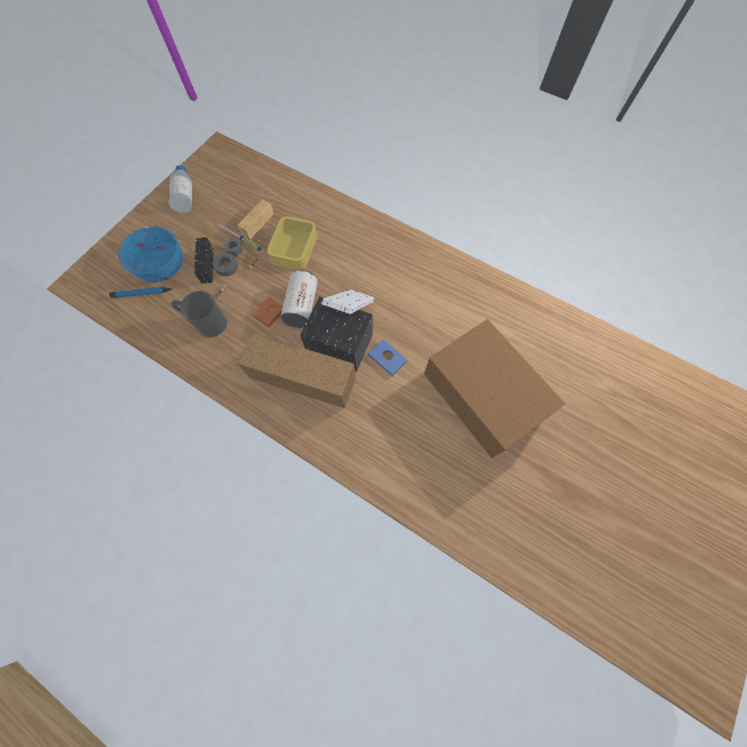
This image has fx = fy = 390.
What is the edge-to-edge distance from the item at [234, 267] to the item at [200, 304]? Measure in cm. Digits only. 9.8
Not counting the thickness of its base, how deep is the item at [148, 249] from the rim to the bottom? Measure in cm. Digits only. 4.4
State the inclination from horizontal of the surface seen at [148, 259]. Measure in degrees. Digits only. 0
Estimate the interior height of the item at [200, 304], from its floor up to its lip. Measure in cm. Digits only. 7.5
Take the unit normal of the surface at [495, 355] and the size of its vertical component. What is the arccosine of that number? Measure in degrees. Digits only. 0
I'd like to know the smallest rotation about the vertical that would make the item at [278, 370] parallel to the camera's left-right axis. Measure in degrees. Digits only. 18
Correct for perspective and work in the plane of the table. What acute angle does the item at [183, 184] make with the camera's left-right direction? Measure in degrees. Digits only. 81
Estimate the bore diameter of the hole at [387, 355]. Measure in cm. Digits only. 2.5
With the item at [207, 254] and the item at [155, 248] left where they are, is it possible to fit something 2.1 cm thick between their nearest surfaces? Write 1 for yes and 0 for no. 1
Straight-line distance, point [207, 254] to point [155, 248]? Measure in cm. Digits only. 16.7
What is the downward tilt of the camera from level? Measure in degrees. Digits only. 69
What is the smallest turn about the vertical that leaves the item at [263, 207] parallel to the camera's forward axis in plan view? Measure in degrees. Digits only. 33
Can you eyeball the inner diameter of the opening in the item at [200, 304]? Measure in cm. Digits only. 7.3
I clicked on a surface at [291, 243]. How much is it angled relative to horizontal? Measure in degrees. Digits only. 0
